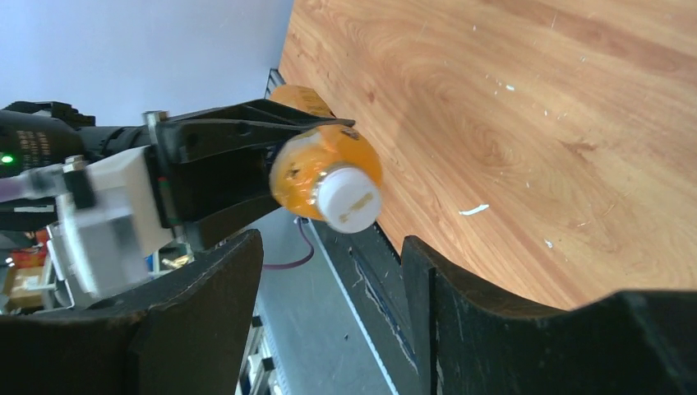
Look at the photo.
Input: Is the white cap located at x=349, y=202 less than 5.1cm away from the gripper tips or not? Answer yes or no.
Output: yes
